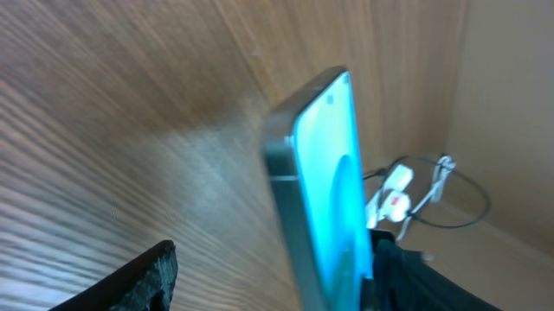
Let me know the depth of point (x=517, y=272).
73.1cm.
Say the depth of point (x=539, y=234).
71.2cm.
What's the camera depth reading for point (x=98, y=50)?
15.5cm.
